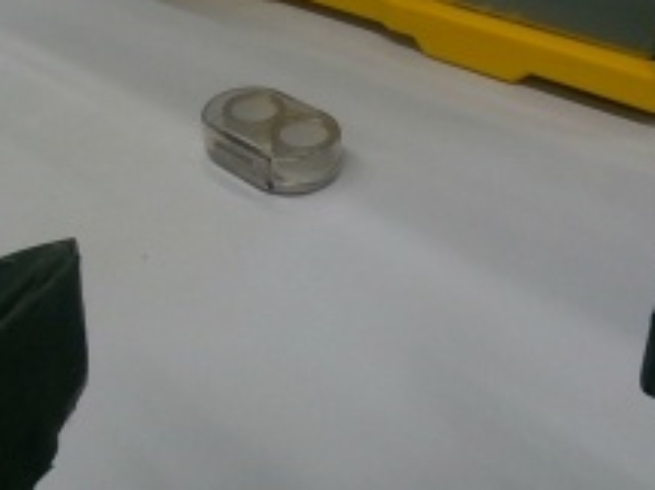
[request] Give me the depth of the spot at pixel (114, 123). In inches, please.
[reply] 12.0 inches, roughly.
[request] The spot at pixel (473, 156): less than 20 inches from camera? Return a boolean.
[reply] True
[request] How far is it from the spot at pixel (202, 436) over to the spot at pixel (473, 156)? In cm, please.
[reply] approx 16.9 centimeters
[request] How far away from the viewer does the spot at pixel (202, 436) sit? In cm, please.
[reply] 18.5 centimeters.
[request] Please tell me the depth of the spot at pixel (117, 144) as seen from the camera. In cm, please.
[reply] 29.3 centimeters from the camera.
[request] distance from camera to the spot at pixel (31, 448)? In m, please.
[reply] It's roughly 0.074 meters from the lens.
